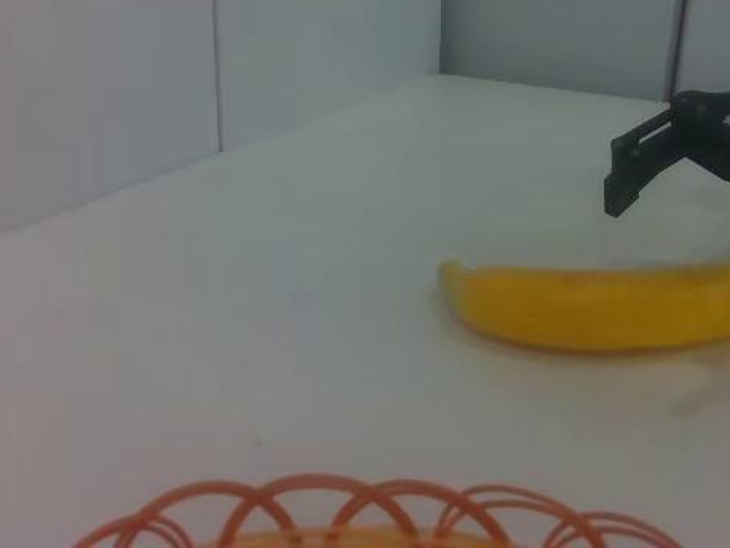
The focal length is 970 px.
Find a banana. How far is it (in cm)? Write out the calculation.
Location: (698, 304)
Endpoints: (626, 272), (626, 349)
Size in the image = 349 - 272 = 77 px
Physical size ≈ 3.7 cm
Depth = focal length · physical size / size in the image = 970 · 3.7 / 77 = 46.6 cm
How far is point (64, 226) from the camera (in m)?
0.593
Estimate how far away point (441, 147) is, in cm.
75.4
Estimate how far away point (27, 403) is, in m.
0.407
